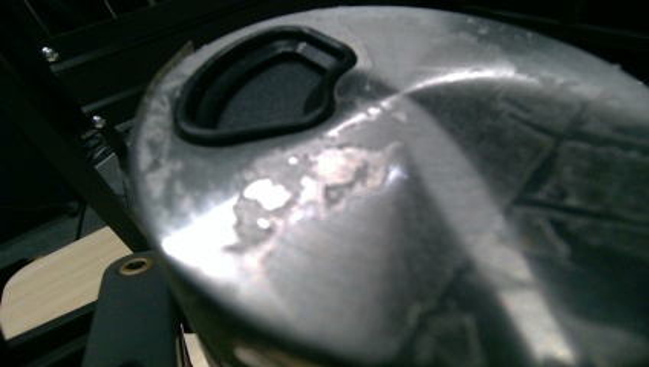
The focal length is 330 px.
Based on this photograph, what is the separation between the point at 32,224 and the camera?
4.572ft

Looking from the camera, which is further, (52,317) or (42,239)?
(42,239)

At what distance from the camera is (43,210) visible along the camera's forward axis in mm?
1397

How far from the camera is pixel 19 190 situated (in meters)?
1.302

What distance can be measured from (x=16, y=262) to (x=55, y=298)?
1308mm

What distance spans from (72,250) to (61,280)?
0.144 ft

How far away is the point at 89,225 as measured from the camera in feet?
4.771

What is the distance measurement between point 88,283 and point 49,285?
0.048 metres

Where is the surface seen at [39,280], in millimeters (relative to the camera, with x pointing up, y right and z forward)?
(-108, -318, 367)

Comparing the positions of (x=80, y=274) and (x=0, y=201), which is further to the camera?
(x=0, y=201)

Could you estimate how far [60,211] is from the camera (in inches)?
56.89

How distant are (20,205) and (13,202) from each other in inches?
1.08

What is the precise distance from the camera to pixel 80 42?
216 mm

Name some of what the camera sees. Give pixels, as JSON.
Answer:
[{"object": "metal lid", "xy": [398, 190]}]

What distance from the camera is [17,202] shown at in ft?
4.327

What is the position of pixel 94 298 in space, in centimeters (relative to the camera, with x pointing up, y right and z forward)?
(-11.7, -23.5, 33.5)

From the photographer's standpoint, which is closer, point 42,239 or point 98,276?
point 98,276

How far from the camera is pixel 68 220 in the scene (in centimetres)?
144.5
